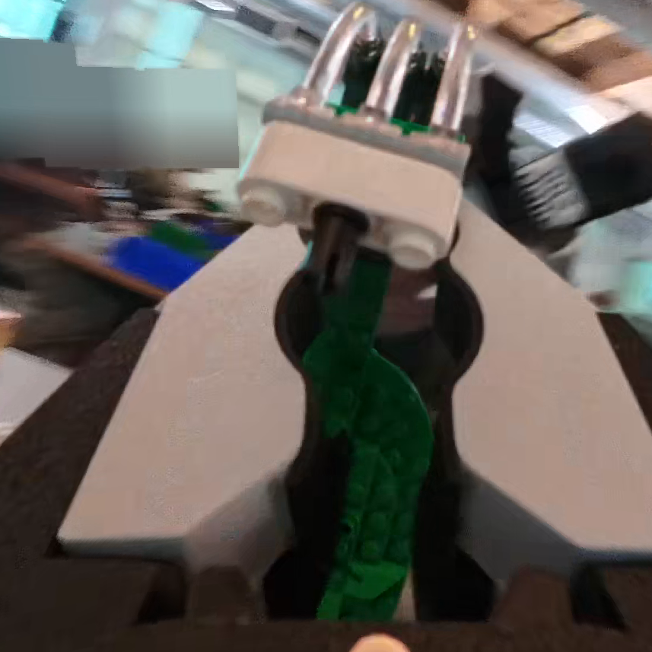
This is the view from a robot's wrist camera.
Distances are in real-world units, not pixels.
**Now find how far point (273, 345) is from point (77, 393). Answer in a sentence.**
The 3D distance between point (77, 393) and point (273, 345) comes to 2.6 cm.

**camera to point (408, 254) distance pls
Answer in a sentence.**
The z-distance from the camera to point (408, 254) is 9.9 cm.

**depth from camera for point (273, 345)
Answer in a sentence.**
From the look of it, point (273, 345) is 9.0 cm from the camera.

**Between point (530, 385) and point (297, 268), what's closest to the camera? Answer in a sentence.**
Point (530, 385) and point (297, 268) differ in depth, and the closer of them is point (530, 385).

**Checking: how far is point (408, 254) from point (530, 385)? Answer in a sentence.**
The Euclidean distance from point (408, 254) to point (530, 385) measures 3.0 cm.

